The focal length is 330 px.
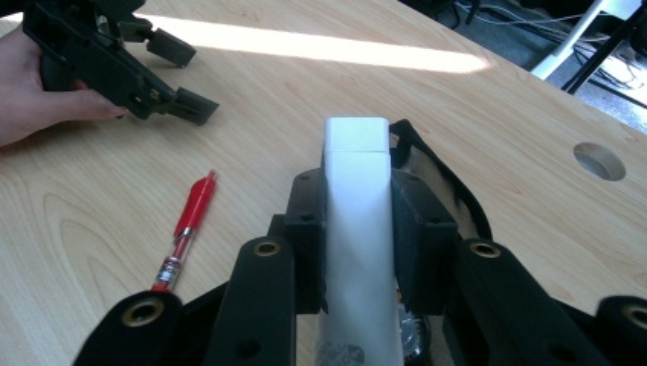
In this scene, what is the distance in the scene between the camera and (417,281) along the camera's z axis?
0.078 metres

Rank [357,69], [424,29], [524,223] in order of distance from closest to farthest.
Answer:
[524,223], [357,69], [424,29]

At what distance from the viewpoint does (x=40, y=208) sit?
0.775ft

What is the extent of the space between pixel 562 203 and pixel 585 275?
6.7 cm

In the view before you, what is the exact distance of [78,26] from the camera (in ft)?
0.714

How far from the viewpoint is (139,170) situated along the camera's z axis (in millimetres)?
264

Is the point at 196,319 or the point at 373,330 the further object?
the point at 373,330

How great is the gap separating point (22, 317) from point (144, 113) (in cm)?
14.5

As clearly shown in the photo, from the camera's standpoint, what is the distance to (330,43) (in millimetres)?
395

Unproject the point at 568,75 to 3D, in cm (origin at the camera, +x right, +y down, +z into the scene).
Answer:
(113.5, -49.5, 152.1)

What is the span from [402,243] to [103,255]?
8.62 inches

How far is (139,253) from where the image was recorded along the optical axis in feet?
0.741

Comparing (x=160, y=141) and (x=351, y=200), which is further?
(x=160, y=141)

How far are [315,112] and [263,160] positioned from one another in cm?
7.8

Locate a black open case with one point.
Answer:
[450,189]

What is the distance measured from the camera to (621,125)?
1.215 ft

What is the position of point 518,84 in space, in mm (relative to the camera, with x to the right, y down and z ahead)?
(230, -116, 389)

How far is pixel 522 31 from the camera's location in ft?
5.574

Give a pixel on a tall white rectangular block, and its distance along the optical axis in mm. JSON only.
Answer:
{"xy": [359, 229], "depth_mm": 95}
